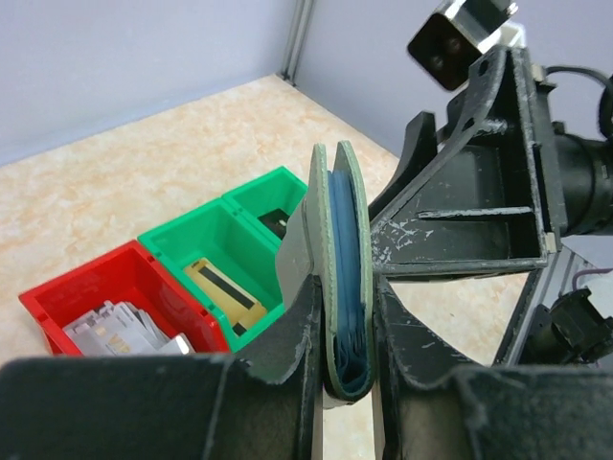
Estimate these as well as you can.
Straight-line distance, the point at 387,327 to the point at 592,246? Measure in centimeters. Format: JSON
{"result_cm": 87.8}
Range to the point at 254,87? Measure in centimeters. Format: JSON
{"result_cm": 91.3}
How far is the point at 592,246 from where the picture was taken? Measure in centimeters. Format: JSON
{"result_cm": 77.4}
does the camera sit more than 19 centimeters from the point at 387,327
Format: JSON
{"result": false}
